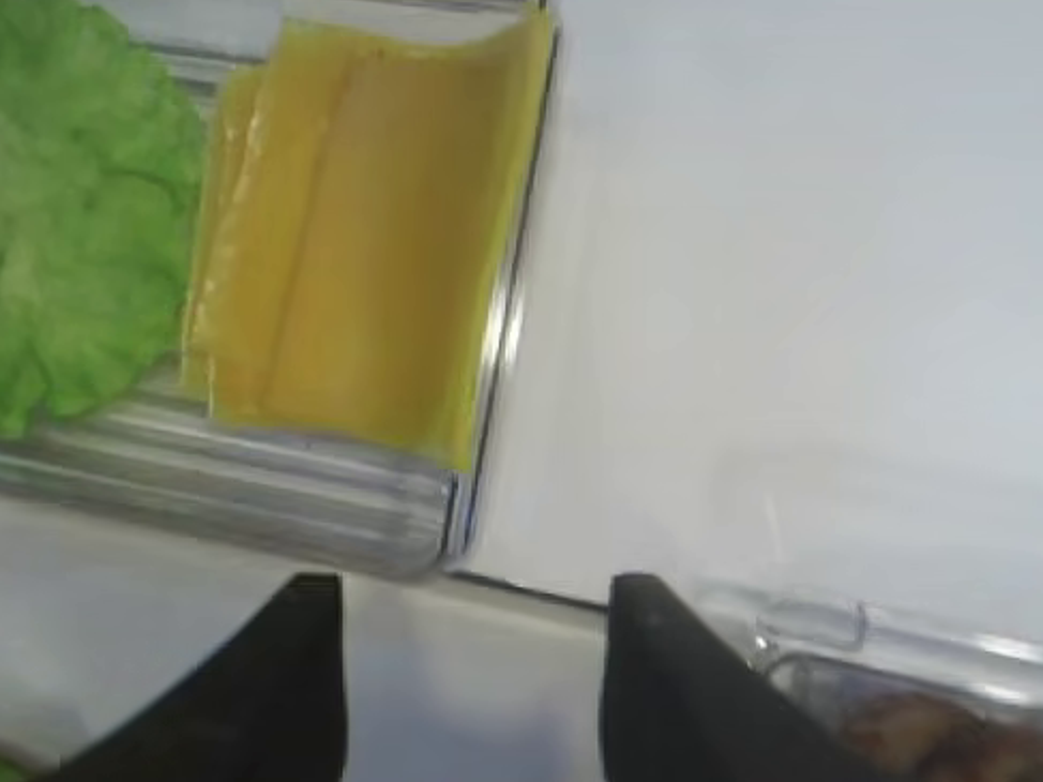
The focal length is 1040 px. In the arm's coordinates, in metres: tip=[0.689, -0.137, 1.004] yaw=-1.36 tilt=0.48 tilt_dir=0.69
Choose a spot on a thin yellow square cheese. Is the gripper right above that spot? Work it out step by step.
Thin yellow square cheese: pixel (354, 234)
Spot straight below the gripper: (614, 584)
Offset right in the image ≈ -0.060 m
Offset up in the image ≈ 0.088 m
Image right, in the arm's axes = (cos(yaw), sin(yaw)) = (cos(-1.36), sin(-1.36)) = (0.209, -0.978)
Image up, in the arm's axes = (-sin(yaw), cos(yaw)) = (0.978, 0.209)
Move = offset right × image right + offset up × image up = -0.060 × (0.209, -0.978) + 0.088 × (0.978, 0.209) = (0.074, 0.077) m
New position = tip + move = (0.689, -0.137) + (0.074, 0.077) = (0.763, -0.060) m
Distance to move = √(0.074² + 0.077²) = 0.107 m
Lined up (within 0.02 m)? 0.107 ≥ 0.02, so no
